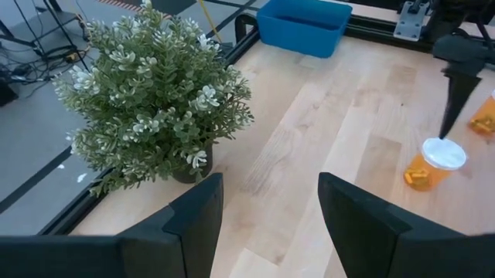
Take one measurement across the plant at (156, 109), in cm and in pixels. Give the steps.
True size: about 14.1 cm
Opposite edges: (124, 17), (178, 170)
Apparent size = sqrt((178 - 124)^2 + (170 - 17)^2) = 162 px
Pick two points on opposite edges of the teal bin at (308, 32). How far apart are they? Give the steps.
True size: about 18.2 cm
Opposite edges: (257, 18), (342, 32)
Apparent size = sqrt((342 - 257)^2 + (32 - 18)^2) = 86 px
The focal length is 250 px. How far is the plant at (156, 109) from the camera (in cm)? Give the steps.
Distance from the camera = focal length * true size / apparent size = 250 * 14.1 / 162 = 21.8 cm
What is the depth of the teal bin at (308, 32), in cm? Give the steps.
Distance from the camera = focal length * true size / apparent size = 250 * 18.2 / 86 = 52.9 cm
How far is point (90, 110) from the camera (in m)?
0.22
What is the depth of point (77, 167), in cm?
144.7
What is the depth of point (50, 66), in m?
2.09
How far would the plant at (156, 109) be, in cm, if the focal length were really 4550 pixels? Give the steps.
Distance from the camera = focal length * true size / apparent size = 4550 * 14.1 / 162 = 396.0 cm
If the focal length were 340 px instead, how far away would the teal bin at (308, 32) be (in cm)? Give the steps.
Distance from the camera = focal length * true size / apparent size = 340 * 18.2 / 86 = 72.0 cm
